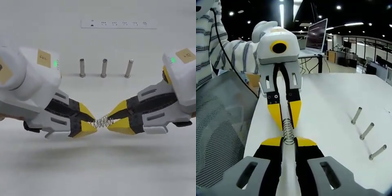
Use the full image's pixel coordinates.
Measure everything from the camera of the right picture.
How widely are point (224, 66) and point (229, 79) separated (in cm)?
5.7

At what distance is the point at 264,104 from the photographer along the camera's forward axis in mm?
320

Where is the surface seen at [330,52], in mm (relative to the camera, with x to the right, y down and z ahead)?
(2188, -2662, 4266)

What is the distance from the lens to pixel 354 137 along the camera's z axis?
6.92 inches

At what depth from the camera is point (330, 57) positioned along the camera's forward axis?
14.573 feet

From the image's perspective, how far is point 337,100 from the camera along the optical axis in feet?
1.032

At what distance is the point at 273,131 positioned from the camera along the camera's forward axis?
217 millimetres

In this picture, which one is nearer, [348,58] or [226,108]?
[226,108]

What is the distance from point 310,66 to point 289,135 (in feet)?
11.193

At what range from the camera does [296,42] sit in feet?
0.395

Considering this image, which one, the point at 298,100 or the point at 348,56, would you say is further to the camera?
the point at 348,56

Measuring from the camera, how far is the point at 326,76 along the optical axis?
21.00 inches

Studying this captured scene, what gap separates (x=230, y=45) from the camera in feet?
0.619

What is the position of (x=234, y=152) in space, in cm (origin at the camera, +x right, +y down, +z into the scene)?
(-15.5, 14.6, 15.3)

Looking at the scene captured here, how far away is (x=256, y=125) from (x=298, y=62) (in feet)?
0.683

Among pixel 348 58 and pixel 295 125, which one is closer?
pixel 295 125

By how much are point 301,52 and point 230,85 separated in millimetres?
533

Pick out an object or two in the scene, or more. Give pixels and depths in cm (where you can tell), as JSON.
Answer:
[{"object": "spring", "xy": [287, 128], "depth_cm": 13.2}, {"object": "mesh chair", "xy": [214, 151]}]
